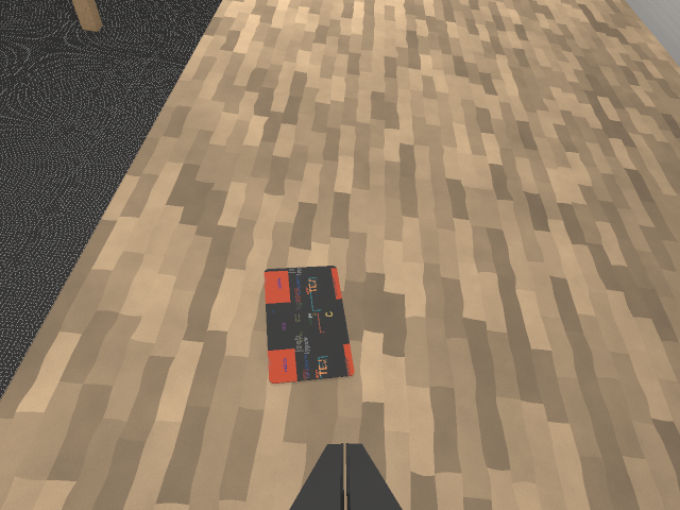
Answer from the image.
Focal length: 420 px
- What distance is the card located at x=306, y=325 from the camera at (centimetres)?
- 28.5 centimetres
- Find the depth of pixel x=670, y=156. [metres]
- 0.458 metres
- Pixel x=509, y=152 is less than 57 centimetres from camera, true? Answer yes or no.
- Yes
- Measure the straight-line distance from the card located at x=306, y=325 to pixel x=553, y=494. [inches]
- 6.9 inches
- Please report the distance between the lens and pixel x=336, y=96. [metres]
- 0.455 metres
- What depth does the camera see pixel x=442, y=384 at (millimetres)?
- 272 millimetres
